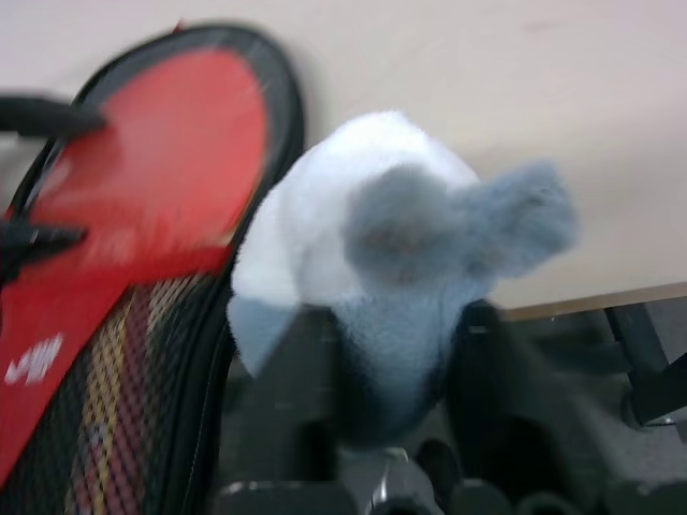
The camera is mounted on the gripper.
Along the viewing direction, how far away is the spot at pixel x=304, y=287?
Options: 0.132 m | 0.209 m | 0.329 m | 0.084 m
0.084 m
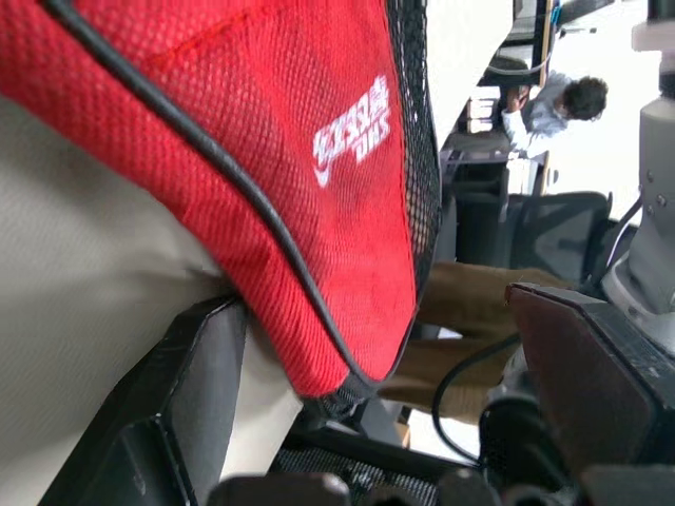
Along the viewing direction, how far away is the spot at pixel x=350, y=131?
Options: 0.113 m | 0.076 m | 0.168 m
0.113 m
